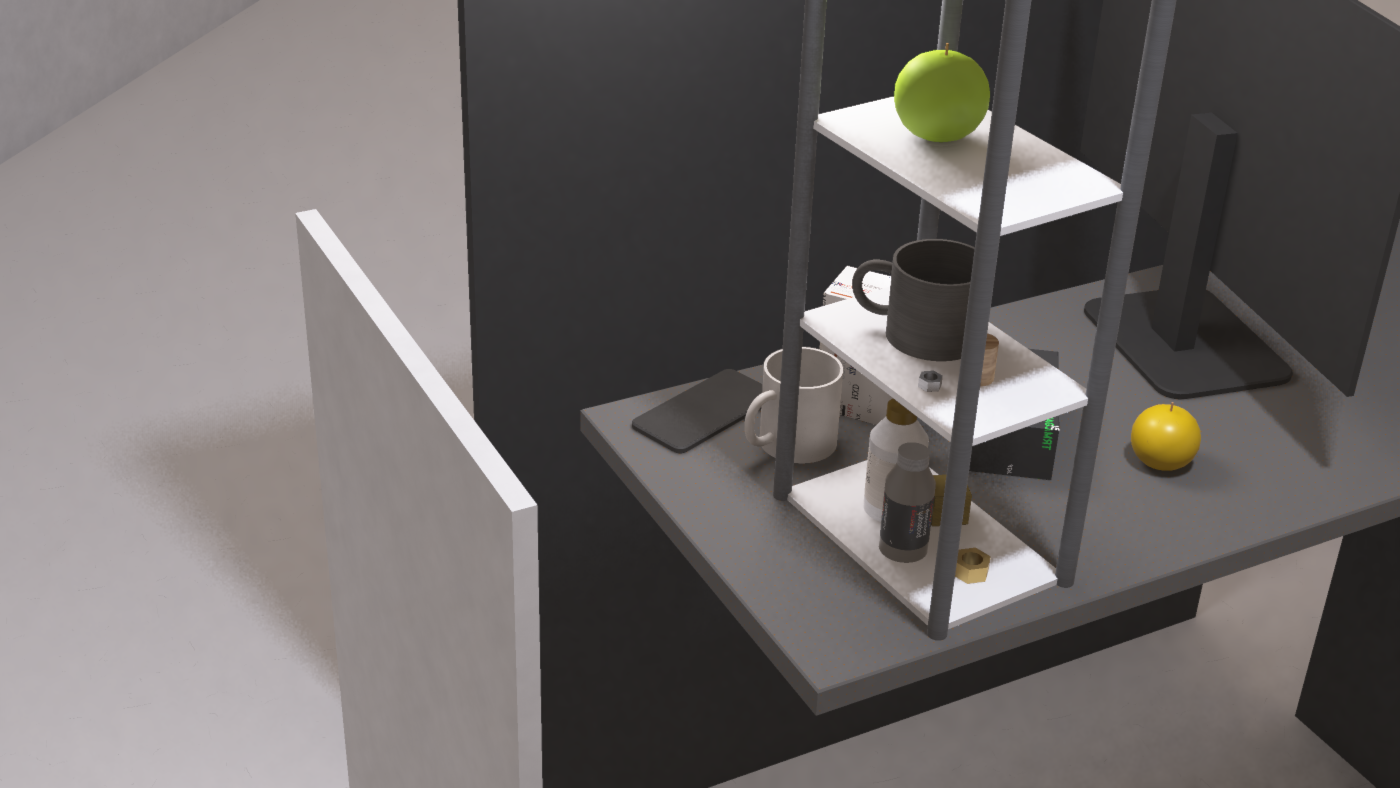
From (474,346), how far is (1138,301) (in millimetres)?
801

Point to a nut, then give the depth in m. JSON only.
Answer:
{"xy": [930, 381], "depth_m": 1.665}

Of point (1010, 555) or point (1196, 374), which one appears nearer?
point (1010, 555)

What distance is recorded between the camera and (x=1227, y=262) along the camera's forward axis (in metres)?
2.056

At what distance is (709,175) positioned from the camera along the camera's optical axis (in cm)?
229.4

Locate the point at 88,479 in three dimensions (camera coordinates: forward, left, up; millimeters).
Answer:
(3502, 1146, -160)

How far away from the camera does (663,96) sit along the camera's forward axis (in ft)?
7.236

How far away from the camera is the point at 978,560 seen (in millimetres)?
1782

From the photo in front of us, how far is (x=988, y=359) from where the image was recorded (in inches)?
65.60

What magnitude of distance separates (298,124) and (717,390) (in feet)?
10.171

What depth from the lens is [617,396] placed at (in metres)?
2.400

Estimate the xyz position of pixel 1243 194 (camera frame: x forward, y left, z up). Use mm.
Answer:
(2008, -584, 214)

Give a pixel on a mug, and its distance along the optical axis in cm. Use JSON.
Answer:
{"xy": [811, 406], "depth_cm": 190.5}

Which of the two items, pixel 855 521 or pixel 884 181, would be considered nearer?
pixel 855 521

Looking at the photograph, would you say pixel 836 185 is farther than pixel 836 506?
Yes

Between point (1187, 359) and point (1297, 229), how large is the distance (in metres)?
0.250

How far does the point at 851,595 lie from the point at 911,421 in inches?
7.03

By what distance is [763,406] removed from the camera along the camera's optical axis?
194.0cm

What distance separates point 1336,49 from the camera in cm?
181.8
